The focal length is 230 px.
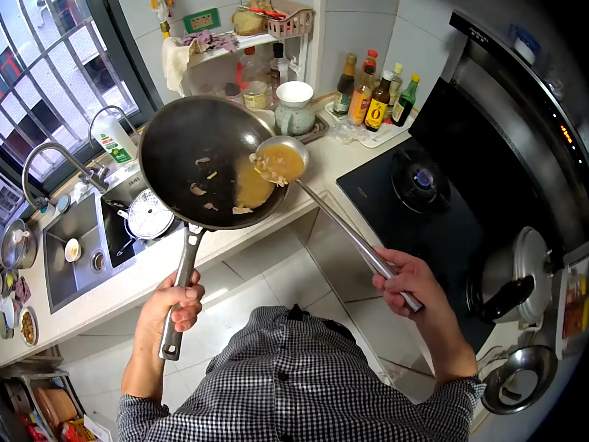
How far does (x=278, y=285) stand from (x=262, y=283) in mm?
93

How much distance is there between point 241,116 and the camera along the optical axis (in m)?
0.596

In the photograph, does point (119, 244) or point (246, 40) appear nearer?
point (246, 40)

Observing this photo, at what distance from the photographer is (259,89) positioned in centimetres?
67.5

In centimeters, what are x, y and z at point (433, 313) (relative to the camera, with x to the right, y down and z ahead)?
(18.3, 11.9, 23.5)

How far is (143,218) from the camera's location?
2.254 ft

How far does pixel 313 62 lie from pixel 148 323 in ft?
2.630

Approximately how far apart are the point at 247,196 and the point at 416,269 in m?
0.379

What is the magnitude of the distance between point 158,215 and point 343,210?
24.44 inches

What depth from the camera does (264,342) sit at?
1.038 ft

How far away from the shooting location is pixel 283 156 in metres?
0.499

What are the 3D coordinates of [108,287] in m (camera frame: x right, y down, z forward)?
(-0.546, 0.210, 0.484)

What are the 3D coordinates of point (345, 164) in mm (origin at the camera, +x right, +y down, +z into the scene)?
(162, -175, 684)

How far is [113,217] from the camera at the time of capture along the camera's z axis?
0.678 meters

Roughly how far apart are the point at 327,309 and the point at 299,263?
32.9cm

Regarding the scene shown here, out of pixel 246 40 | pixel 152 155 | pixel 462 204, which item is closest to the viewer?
pixel 152 155

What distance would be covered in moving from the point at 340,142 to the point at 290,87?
237 millimetres

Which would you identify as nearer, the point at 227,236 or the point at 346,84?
the point at 227,236

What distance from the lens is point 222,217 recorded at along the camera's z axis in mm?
462

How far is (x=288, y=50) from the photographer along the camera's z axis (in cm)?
64.3

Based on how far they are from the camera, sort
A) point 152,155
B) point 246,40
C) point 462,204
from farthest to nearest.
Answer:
point 462,204 → point 246,40 → point 152,155

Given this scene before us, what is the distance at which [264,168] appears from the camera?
1.579 feet
